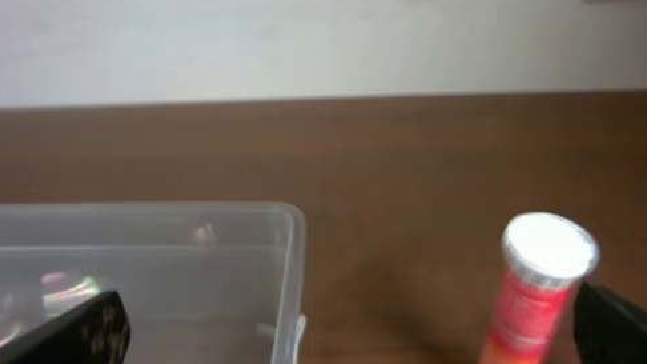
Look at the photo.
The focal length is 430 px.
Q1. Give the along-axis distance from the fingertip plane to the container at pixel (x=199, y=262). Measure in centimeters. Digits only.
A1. 15

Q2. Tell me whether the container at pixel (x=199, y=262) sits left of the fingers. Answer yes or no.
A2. Yes.

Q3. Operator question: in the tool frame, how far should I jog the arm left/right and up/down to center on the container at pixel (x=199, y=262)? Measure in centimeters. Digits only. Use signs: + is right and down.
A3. (-9, 11)

